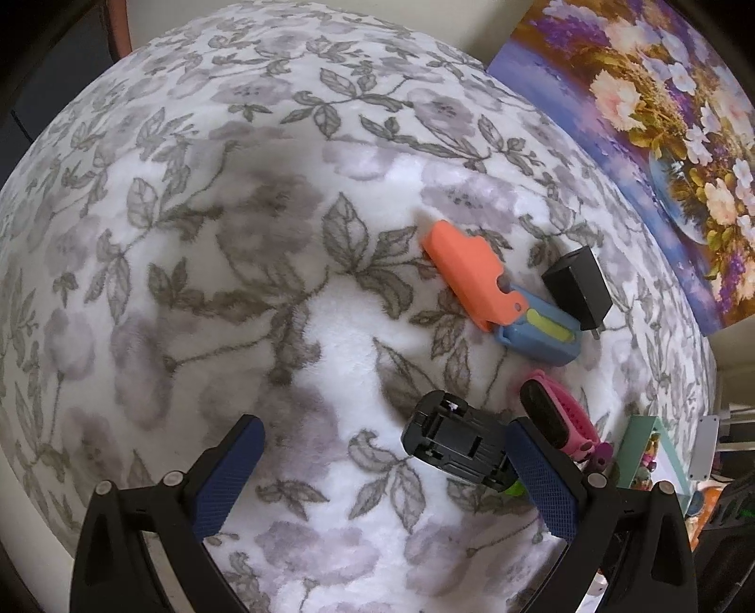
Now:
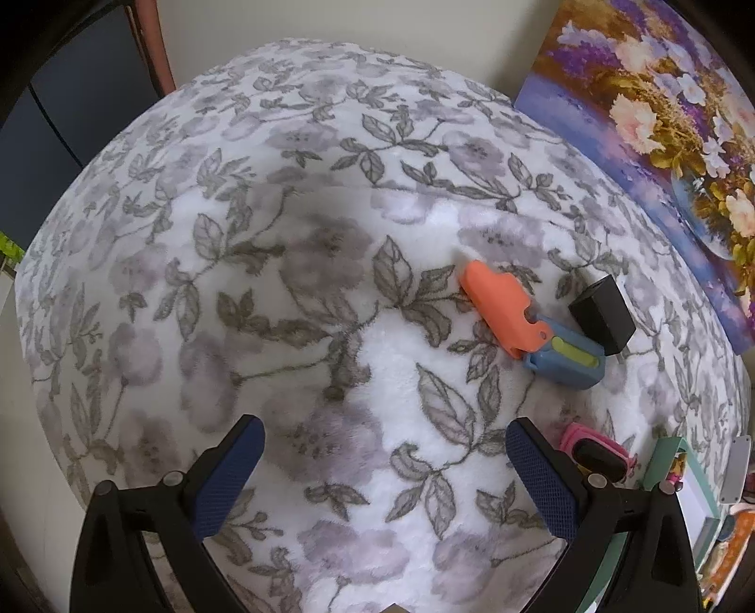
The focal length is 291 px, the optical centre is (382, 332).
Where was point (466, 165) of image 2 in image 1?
[432, 122]
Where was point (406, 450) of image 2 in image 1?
[366, 438]
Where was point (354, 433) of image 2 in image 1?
[304, 421]
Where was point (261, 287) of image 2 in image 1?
[196, 256]
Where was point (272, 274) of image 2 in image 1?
[208, 239]
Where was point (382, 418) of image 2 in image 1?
[336, 402]
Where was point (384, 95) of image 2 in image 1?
[347, 50]
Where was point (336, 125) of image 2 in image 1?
[291, 79]
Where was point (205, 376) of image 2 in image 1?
[138, 363]
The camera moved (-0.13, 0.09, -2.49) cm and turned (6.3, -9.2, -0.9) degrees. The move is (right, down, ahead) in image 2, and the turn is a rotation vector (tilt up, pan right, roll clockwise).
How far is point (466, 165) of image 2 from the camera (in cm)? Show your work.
Match in image 1: (432, 122)
Lens distortion: too large to triangulate
Estimated depth: about 22.6 cm
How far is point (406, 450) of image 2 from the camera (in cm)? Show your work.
Match in image 1: (366, 438)
Lens distortion: too large to triangulate
Estimated depth: about 15.9 cm
